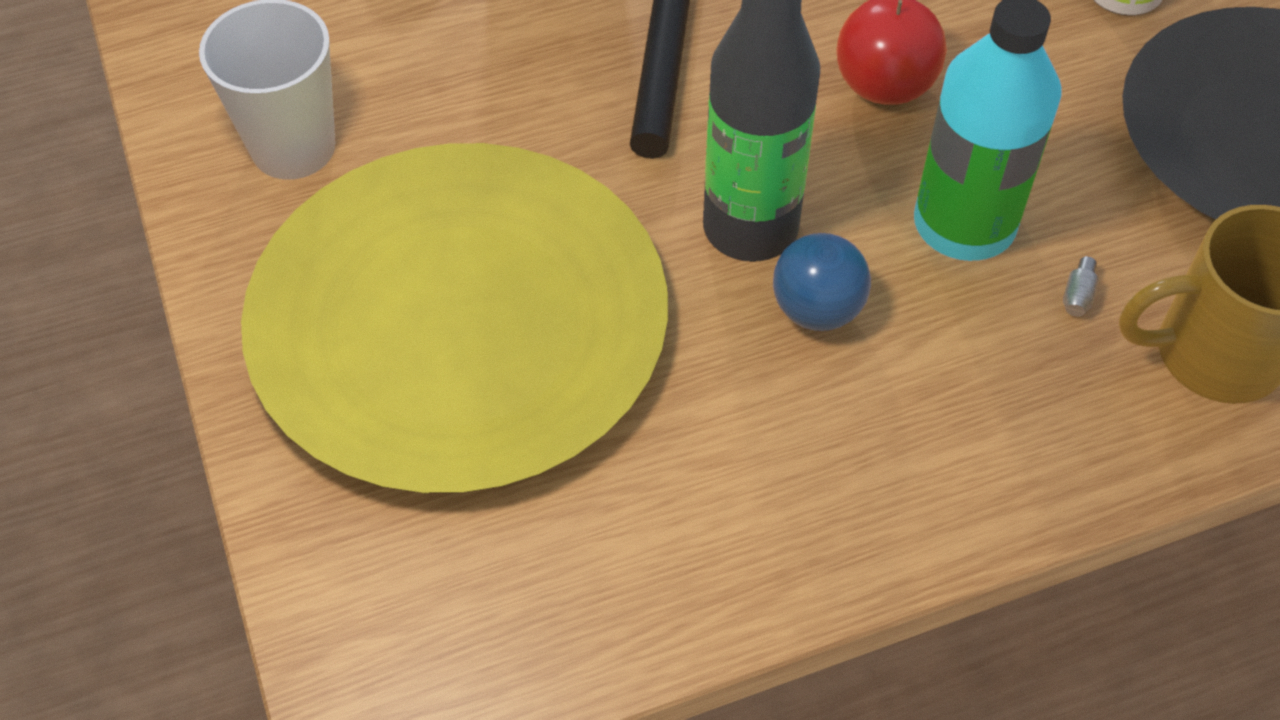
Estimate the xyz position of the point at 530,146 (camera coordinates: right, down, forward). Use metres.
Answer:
(-0.070, -0.137, 1.000)

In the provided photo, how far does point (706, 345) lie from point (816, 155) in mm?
163

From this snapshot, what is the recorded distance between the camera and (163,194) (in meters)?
0.98

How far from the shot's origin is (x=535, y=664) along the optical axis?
2.651 feet

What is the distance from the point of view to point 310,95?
92.5cm

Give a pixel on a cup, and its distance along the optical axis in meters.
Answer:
(271,58), 0.973 meters

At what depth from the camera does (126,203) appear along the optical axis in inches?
73.38

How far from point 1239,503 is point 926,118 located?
315 millimetres

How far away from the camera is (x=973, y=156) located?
87.4 cm

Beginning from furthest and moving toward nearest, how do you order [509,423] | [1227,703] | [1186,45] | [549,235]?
1. [1227,703]
2. [1186,45]
3. [549,235]
4. [509,423]

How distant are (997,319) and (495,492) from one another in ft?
1.03

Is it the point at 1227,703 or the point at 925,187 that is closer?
the point at 925,187

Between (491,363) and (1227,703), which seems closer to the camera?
(491,363)

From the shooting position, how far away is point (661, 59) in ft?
3.30

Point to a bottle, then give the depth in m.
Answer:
(989, 136), 0.857 m

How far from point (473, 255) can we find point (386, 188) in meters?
0.07

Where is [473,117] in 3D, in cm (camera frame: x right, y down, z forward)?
(-10.8, -15.8, 101.4)

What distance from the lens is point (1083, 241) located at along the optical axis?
95.7cm

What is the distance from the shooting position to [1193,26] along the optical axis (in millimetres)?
1028
